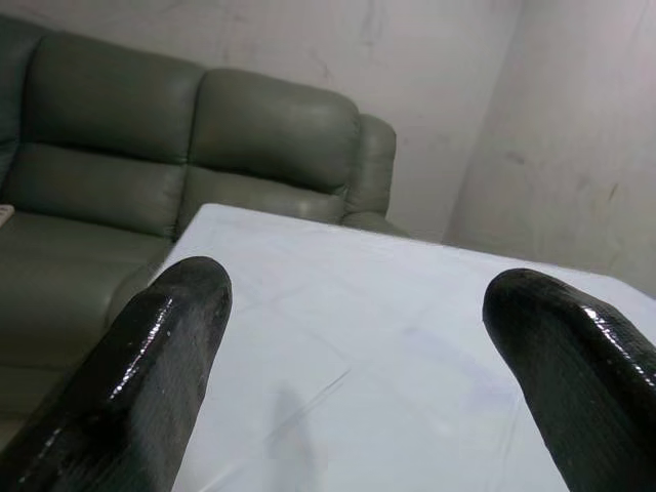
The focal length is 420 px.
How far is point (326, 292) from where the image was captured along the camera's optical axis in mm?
429

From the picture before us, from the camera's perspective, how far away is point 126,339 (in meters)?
0.064

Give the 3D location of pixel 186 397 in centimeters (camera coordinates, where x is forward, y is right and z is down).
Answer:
(7.5, -2.7, 2.8)

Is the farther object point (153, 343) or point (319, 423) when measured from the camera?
point (319, 423)

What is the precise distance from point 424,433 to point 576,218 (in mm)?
953

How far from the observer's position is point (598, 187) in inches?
38.44

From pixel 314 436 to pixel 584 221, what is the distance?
99.3cm

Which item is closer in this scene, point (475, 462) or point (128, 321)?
point (128, 321)

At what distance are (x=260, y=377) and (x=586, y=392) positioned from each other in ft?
0.766

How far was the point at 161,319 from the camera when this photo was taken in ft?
0.226

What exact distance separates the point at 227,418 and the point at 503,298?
7.54 inches

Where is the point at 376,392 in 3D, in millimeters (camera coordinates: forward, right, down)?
(288, 30, 104)

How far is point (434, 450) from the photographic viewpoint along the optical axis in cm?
24.7

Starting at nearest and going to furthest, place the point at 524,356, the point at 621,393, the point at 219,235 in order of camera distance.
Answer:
the point at 621,393
the point at 524,356
the point at 219,235

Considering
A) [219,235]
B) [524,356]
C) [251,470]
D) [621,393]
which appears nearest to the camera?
[621,393]

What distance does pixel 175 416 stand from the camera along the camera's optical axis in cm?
7.1

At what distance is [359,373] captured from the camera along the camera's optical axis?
30.4cm

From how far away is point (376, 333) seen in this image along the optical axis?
0.369 m

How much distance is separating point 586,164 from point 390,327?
0.895 m

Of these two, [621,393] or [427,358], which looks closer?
[621,393]

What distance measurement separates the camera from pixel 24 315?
2.595 ft

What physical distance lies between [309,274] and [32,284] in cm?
65.9

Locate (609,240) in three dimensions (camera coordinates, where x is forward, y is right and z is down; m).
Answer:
(0.928, 0.619, -0.006)
